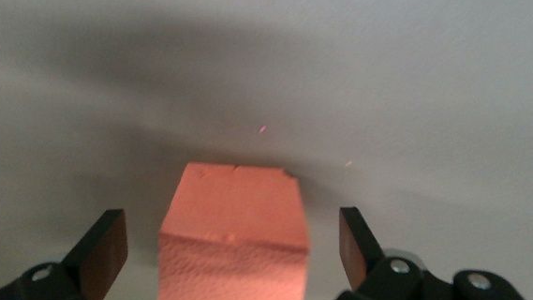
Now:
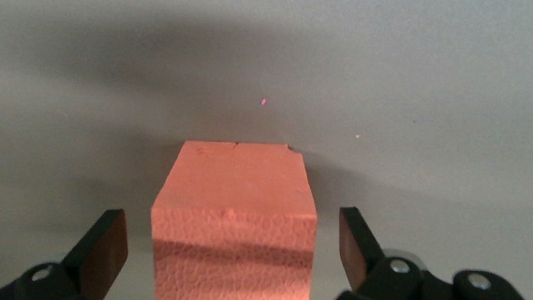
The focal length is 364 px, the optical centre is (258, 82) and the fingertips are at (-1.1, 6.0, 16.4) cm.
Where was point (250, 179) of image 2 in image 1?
[249, 204]
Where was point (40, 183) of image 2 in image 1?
[41, 181]
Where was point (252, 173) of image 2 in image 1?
[250, 198]
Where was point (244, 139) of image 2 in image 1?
[242, 160]
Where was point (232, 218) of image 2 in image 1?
[233, 243]
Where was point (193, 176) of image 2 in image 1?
[196, 200]
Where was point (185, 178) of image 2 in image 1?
[188, 201]
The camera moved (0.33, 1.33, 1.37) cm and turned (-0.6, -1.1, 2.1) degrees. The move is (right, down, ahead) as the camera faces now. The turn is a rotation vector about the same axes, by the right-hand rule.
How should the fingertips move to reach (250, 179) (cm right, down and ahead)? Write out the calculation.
Same point in image 1: (249, 204)
Lens distortion: small
Without the rotation = (249, 204) rotated by (0.6, 1.1, -2.1) degrees = (260, 200)
Disparity in y = 200 - 179 = 21 px
Pixels from centre = 200 - 82 = 118 px
Depth = (focal length · move down - pixels from centre · move ahead) / disparity = (364 · 1.33 - 118 · 1.37) / 21 = (484.12 - 161.66) / 21 = 322.46 / 21 = 15.4 cm
Right of the camera = (x - centre x) · depth / focal length = (250 - 258) · 15.4 / 364 = -0.3 cm
Down from the camera = (y - centre y) · depth / focal length = (179 - 82) · 15.4 / 364 = 4.1 cm
Offset = (right, down, depth) - fingertips = (-0.3, 4.1, 15.4) - (-1.1, 6.0, 16.4) = (0.8, -1.9, -1.0) cm
Is that point where the fingertips would close? no
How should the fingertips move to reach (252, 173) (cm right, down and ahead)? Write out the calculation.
Same point in image 1: (250, 198)
Lens distortion: small
Without the rotation = (250, 198) rotated by (0.6, 1.1, -2.1) degrees = (261, 194)
Disparity in y = 194 - 173 = 21 px
Pixels from centre = 194 - 82 = 112 px
Depth = (focal length · move down - pixels from centre · move ahead) / disparity = (364 · 1.33 - 112 · 1.37) / 21 = (484.12 - 153.44) / 21 = 330.68 / 21 = 15.7 cm
Right of the camera = (x - centre x) · depth / focal length = (252 - 258) · 15.7 / 364 = -0.3 cm
Down from the camera = (y - centre y) · depth / focal length = (173 - 82) · 15.7 / 364 = 3.9 cm
Offset = (right, down, depth) - fingertips = (-0.3, 3.9, 15.7) - (-1.1, 6.0, 16.4) = (0.8, -2.1, -0.7) cm
Is that point where the fingertips would close? no
